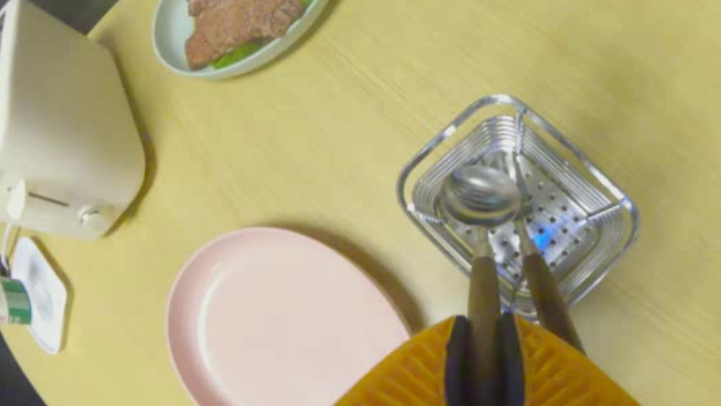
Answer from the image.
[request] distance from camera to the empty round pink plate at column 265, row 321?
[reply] 318 mm
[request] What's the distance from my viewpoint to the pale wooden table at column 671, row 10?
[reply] 260 mm
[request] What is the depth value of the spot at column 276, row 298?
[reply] 317 mm
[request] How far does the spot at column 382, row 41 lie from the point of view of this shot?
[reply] 333 mm
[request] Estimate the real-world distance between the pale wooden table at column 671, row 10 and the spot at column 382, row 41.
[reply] 245 mm
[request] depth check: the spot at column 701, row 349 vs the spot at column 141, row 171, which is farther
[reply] the spot at column 141, row 171
